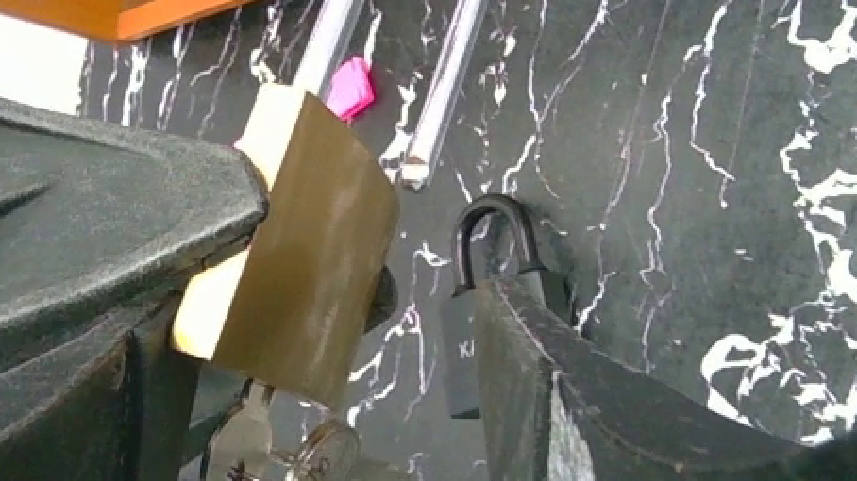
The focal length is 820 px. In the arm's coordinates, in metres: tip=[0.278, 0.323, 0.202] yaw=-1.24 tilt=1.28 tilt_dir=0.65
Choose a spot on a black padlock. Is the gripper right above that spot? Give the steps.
Black padlock: at (478, 215)
Going straight down, the gripper lands at: (333, 293)
Gap right in the image ≈ -0.102 m (measured in the arm's xy plane; from this camera angle, the point appears right of the landing spot)
Gap up in the image ≈ 0.063 m
Image right, in the arm's axes = (cos(yaw), sin(yaw)) = (cos(-1.24), sin(-1.24)) = (0.325, -0.946)
Image up, in the arm's axes = (-sin(yaw), cos(yaw)) = (0.946, 0.325)
Move = gap right * image right + gap up * image up = -0.102 * (0.325, -0.946) + 0.063 * (0.946, 0.325) = (0.026, 0.117) m
New position = tip + move = (0.278, 0.323) + (0.026, 0.117) = (0.304, 0.440) m
Length of the move = sqrt(0.026^2 + 0.117^2) = 0.120 m
Lined up (within 0.02 m)? 0.120 >= 0.02, so no
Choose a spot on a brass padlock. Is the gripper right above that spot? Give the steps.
Brass padlock: at (272, 310)
Going straight down, the gripper lands at: (333, 293)
Gap right in the image ≈ 0.007 m (measured in the arm's xy plane; from this camera angle, the point appears left of the landing spot)
Gap up in the image ≈ -0.004 m
Image right, in the arm's axes = (cos(yaw), sin(yaw)) = (cos(-1.24), sin(-1.24)) = (0.325, -0.946)
Image up, in the arm's axes = (-sin(yaw), cos(yaw)) = (0.946, 0.325)
Move = gap right * image right + gap up * image up = 0.007 * (0.325, -0.946) + (-0.004) * (0.946, 0.325) = (-0.002, -0.008) m
New position = tip + move = (0.278, 0.323) + (-0.002, -0.008) = (0.276, 0.315) m
Length of the move = sqrt((-0.002)^2 + (-0.008)^2) = 0.008 m
Lined up (within 0.02 m)? 0.008 < 0.02, so yes
